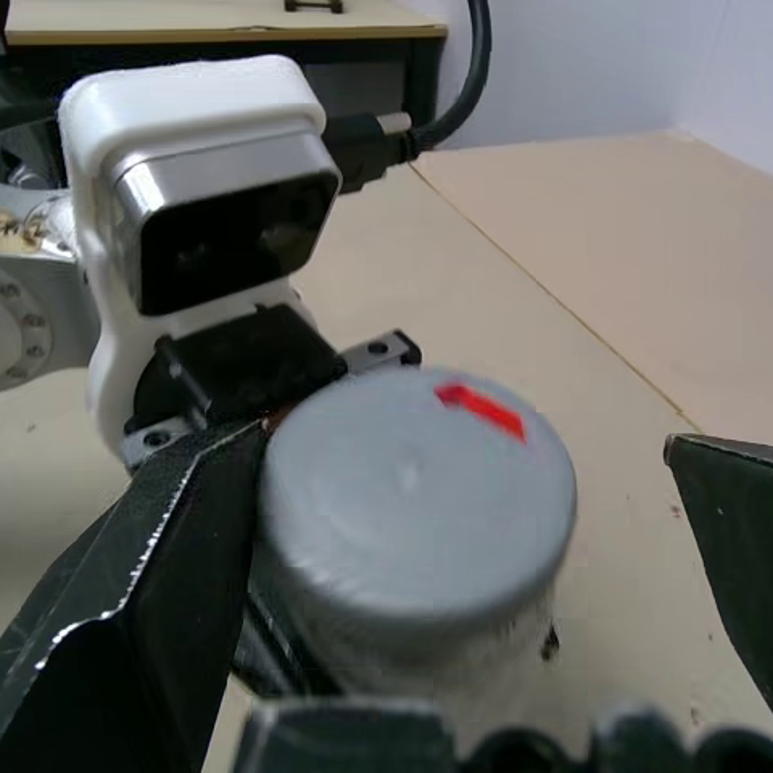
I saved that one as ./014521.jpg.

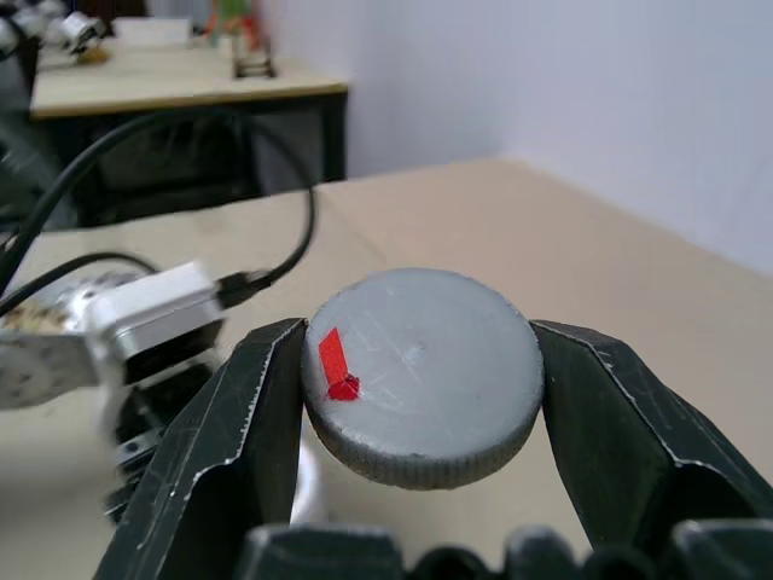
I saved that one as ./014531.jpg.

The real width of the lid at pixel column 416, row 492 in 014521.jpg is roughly 2 inches.
